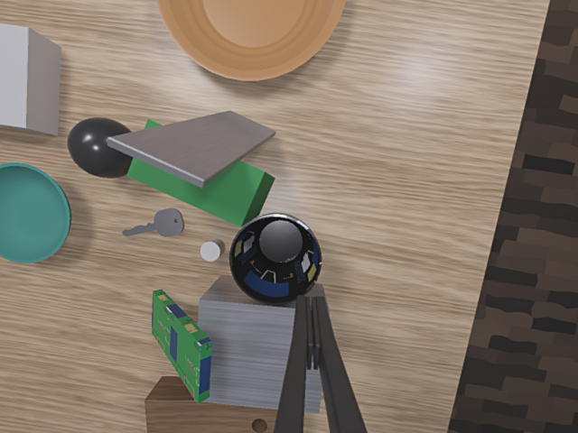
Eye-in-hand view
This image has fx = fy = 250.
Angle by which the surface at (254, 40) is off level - 0°
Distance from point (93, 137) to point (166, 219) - 3.3 inches
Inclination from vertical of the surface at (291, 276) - 12°
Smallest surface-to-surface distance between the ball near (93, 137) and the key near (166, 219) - 1.6 inches
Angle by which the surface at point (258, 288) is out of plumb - 3°
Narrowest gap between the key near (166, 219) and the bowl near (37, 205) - 1.6 inches
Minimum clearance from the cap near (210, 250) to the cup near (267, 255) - 1.0 inches
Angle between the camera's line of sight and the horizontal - 84°
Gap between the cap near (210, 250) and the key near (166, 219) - 1.1 inches
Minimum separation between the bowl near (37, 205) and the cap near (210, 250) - 4.7 inches
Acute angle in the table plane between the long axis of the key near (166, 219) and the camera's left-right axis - 13°
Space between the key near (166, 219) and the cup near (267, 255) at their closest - 2.7 inches
